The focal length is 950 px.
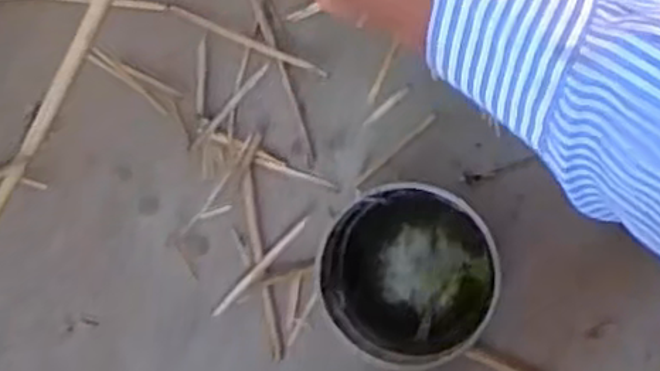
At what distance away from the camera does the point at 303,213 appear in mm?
933

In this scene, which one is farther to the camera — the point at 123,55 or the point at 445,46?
the point at 123,55

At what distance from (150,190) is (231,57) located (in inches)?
6.22

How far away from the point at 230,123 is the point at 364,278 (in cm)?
20.3

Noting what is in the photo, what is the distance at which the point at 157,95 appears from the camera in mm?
966

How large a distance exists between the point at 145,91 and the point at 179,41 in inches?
4.88

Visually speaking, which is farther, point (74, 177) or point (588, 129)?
point (74, 177)

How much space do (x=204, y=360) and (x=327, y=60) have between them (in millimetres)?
316

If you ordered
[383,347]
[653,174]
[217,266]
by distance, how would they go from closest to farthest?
[653,174], [383,347], [217,266]

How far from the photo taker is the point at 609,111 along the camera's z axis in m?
0.338

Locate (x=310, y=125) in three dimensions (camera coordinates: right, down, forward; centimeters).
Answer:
(-1.8, -5.9, 92.7)

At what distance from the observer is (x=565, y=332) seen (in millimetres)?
877

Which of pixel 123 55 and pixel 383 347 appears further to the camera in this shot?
pixel 123 55

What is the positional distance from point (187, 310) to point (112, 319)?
0.309 feet

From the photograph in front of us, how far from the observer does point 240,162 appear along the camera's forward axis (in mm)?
937

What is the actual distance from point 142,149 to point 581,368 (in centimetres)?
47.9

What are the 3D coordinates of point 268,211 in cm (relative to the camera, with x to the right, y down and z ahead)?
(-5.9, 2.5, 94.1)

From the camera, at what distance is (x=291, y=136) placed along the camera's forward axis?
932mm

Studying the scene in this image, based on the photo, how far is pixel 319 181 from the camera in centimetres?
92.6

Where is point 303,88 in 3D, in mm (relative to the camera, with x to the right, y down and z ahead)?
(-25, -94, 925)

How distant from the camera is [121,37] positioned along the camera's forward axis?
102.5 cm

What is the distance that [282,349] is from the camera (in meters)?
0.941

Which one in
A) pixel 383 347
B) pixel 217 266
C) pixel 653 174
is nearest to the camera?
pixel 653 174
